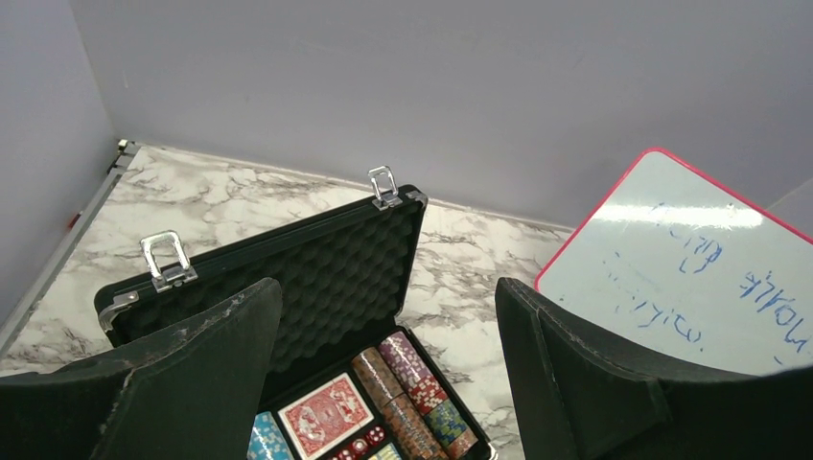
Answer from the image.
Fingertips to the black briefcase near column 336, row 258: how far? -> 28.1 cm
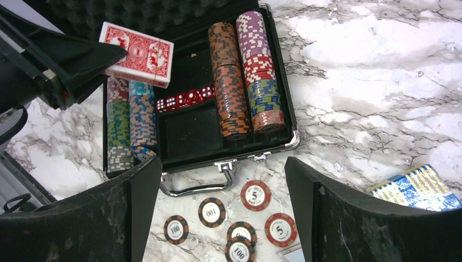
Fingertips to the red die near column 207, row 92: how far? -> 20.5 cm
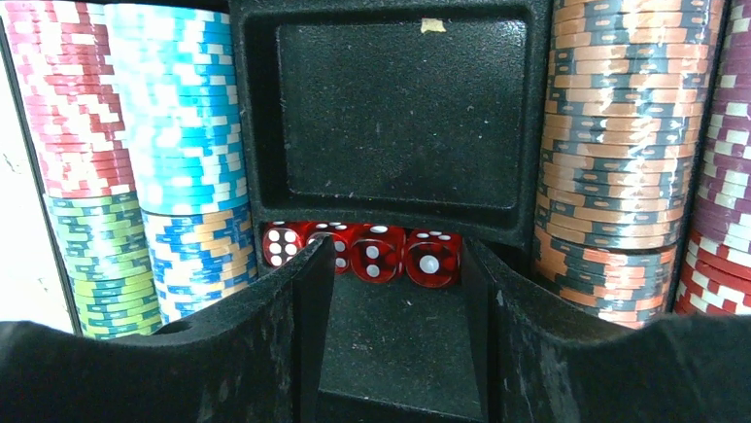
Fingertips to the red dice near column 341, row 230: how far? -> 2.3 cm
